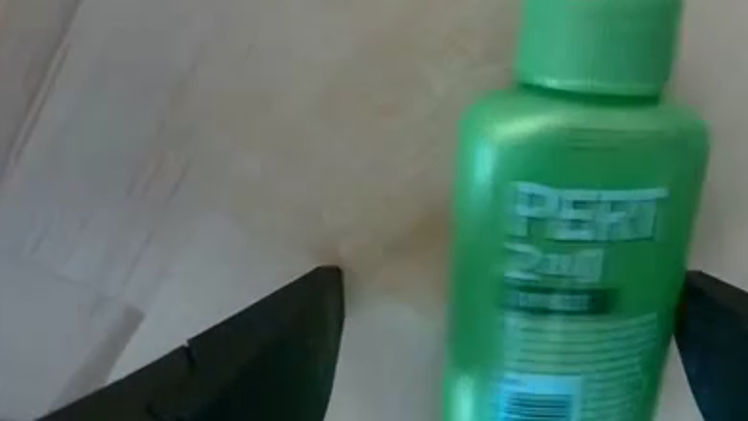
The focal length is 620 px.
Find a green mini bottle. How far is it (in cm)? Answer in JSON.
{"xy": [577, 265], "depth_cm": 8.9}
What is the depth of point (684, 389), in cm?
14.3
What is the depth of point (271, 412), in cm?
7.4
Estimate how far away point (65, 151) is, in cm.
9.1
